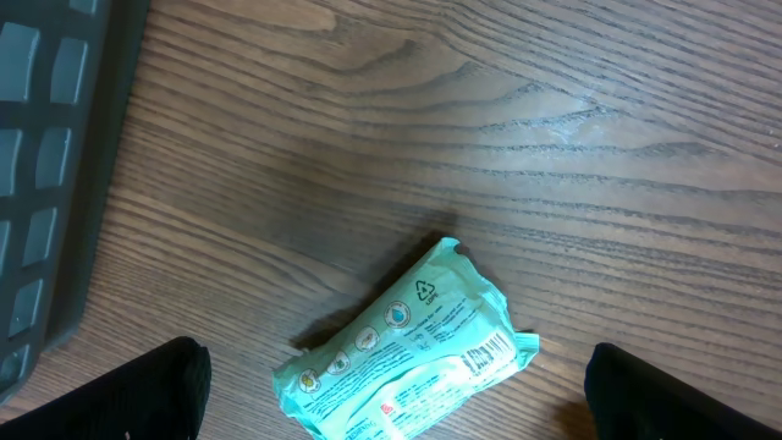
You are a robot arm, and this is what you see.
Prompt: whats the distance gripper tips -> the soft green packet at x=409, y=347
In mm, please. Number only.
Response: 102

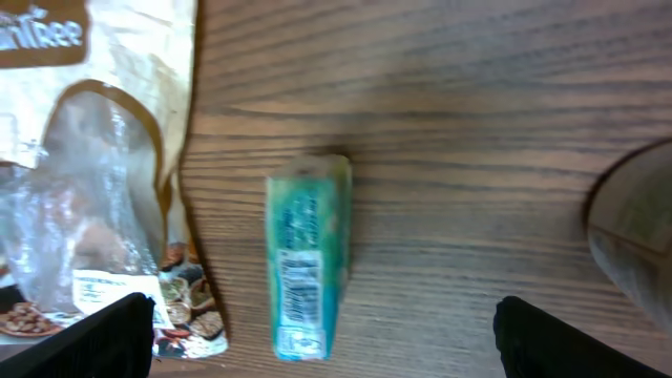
Prompt: whats the distance gripper tips -> the snack pouch at x=95, y=156
In mm, please. Number only.
Response: 144

